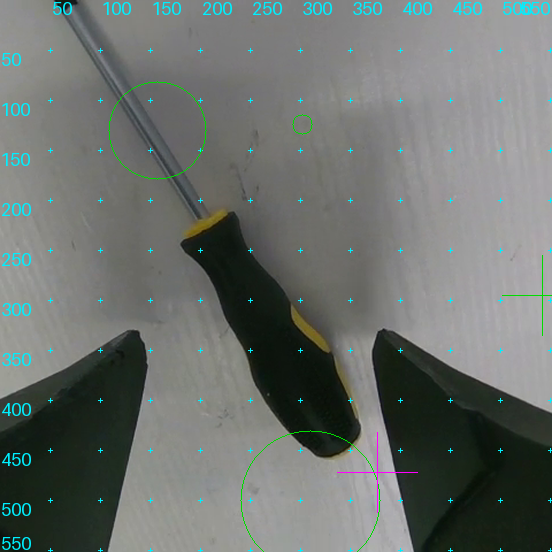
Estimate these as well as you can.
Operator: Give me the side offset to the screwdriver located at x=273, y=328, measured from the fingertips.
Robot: 0.4 centimeters right
